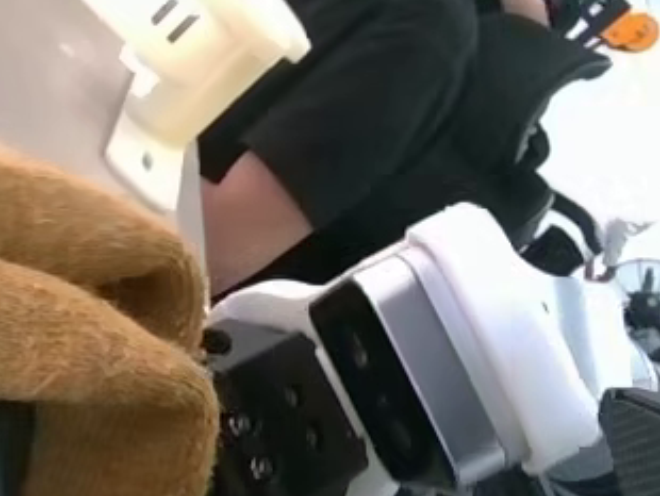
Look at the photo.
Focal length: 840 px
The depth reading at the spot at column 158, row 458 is 9.6 cm.
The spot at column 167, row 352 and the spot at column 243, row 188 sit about 77.3 cm from each other.
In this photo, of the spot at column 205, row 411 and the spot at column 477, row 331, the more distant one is the spot at column 477, row 331.
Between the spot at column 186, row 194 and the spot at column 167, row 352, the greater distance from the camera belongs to the spot at column 186, row 194.
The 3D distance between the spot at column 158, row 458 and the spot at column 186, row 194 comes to 37.4 cm.
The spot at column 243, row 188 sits 85.9 cm from the camera.
